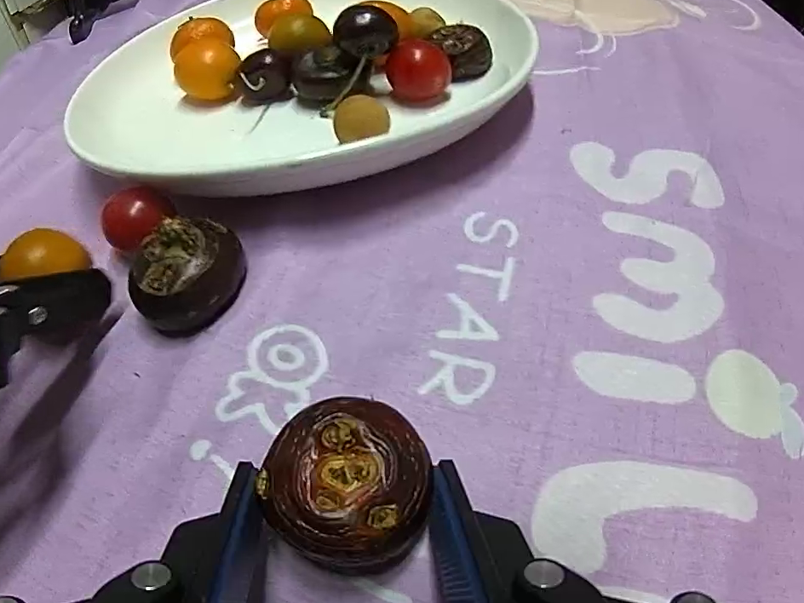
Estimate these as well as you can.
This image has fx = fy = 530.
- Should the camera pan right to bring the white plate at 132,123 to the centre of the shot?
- No.
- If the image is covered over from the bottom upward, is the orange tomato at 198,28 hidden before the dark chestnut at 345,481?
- No.
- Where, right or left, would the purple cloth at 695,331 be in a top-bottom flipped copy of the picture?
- Right.
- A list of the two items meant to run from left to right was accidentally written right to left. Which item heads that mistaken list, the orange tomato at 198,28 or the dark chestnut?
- The dark chestnut.
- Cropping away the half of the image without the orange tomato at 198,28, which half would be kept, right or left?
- Left.
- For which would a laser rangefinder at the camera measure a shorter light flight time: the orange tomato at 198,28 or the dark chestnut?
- The dark chestnut.
